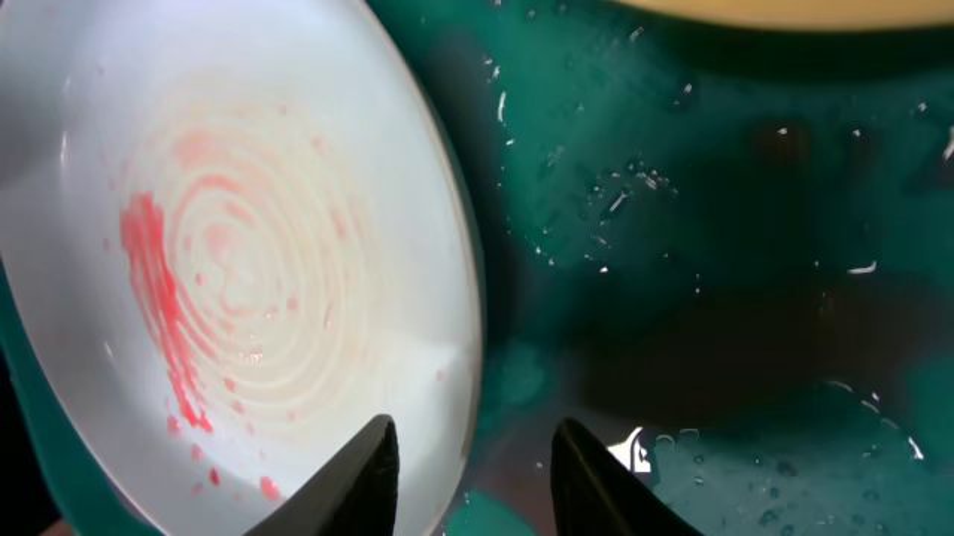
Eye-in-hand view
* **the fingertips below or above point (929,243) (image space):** Below
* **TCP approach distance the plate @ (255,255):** 2.2 inches
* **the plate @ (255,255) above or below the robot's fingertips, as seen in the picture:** Above
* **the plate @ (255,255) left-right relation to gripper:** Left
